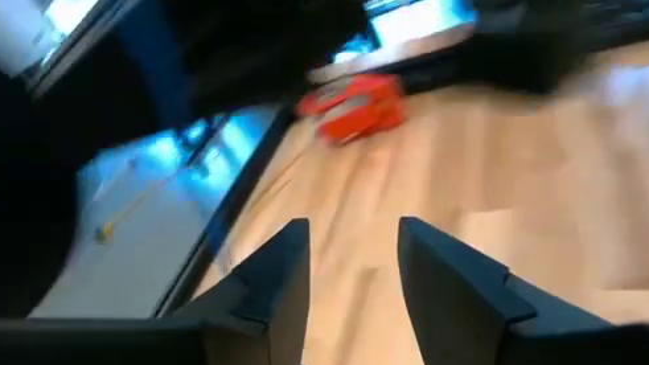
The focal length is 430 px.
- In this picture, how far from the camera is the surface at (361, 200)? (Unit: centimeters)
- 45.9 centimeters.
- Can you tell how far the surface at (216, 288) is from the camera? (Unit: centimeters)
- Estimated at 6.9 centimeters.
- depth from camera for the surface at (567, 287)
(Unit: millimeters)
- Estimated at 295 millimeters.
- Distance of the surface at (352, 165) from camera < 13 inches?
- no
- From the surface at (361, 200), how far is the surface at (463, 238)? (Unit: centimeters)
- 12.6 centimeters or so.
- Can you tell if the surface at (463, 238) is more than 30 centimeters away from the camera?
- yes
